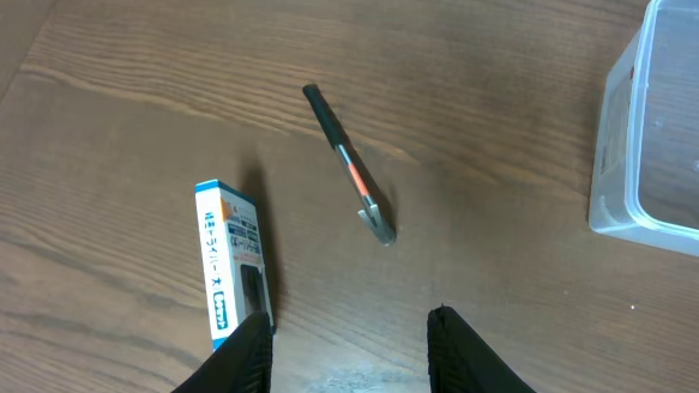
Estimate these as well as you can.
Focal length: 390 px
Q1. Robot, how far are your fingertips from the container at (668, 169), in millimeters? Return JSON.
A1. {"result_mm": 379}

